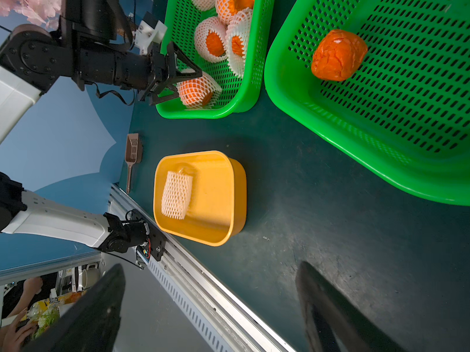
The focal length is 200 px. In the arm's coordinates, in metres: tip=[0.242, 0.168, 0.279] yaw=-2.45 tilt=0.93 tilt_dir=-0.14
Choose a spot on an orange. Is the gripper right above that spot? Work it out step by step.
Orange: pixel (339, 54)
Spot straight below the gripper: (331, 227)
Gap right in the image ≈ 0.041 m
Gap up in the image ≈ 0.205 m
Image right, in the arm's axes = (cos(yaw), sin(yaw)) = (cos(-2.45), sin(-2.45)) = (-0.770, -0.638)
Image up, in the arm's axes = (-sin(yaw), cos(yaw)) = (0.638, -0.770)
Move = gap right · image right + gap up · image up = 0.041 · (-0.770, -0.638) + 0.205 · (0.638, -0.770) = (0.099, -0.184) m
Goal = tip + move = (0.242, 0.168) + (0.099, -0.184) = (0.341, -0.016) m
Distance to move = √(0.099² + (-0.184)²) = 0.209 m
Lined up (within 0.02 m)? 0.209 ≥ 0.02, so no
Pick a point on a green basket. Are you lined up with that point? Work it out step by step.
Green basket: pixel (404, 116)
Spot straight below the gripper: (331, 227)
Gap right in the image ≈ 0.093 m
Gap up in the image ≈ 0.132 m
Image right, in the arm's axes = (cos(yaw), sin(yaw)) = (cos(-2.45), sin(-2.45)) = (-0.770, -0.638)
Image up, in the arm's axes = (-sin(yaw), cos(yaw)) = (0.638, -0.770)
Move = gap right · image right + gap up · image up = 0.093 · (-0.770, -0.638) + 0.132 · (0.638, -0.770) = (0.013, -0.161) m
Goal = tip + move = (0.242, 0.168) + (0.013, -0.161) = (0.255, 0.007) m
Distance to move = √(0.013² + (-0.161)²) = 0.162 m
Lined up (within 0.02 m)? 0.162 ≥ 0.02, so no
